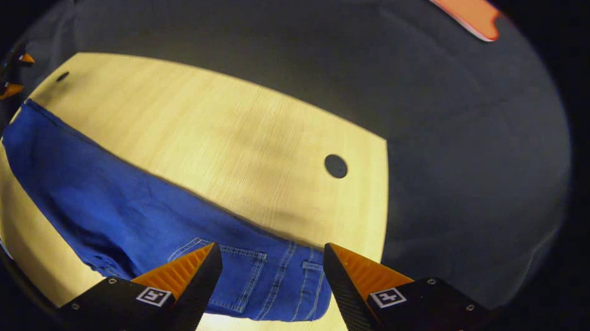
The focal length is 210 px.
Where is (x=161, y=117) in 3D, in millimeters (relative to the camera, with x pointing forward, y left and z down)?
(264, 214, -91)

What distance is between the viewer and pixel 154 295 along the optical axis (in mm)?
54

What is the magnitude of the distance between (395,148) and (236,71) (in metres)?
0.39

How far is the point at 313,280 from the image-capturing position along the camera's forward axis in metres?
0.23

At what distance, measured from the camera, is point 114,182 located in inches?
7.47

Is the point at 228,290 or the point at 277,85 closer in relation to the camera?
the point at 228,290

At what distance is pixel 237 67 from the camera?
323 mm

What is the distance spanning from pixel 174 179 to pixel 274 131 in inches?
7.16

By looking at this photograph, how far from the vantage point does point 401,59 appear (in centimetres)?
23.2

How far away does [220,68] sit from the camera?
1.078 ft

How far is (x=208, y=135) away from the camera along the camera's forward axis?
0.924 feet

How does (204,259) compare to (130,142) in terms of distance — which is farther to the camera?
(130,142)

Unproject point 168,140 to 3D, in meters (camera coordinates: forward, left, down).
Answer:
(0.253, 0.185, -0.042)

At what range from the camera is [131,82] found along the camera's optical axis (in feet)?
0.88

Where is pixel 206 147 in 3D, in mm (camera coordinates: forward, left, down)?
(272, 129, -31)

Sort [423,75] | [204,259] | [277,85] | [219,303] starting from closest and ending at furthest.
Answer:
[204,259] → [219,303] → [423,75] → [277,85]

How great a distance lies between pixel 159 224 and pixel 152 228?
0.034 feet

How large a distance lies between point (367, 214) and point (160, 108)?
0.41 metres

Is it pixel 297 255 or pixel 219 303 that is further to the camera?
pixel 297 255

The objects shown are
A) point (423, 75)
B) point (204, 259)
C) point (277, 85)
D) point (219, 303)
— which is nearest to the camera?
point (204, 259)

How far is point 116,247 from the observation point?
15.4 centimetres

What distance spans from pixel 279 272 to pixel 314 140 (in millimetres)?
248

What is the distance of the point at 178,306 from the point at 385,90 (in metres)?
0.39
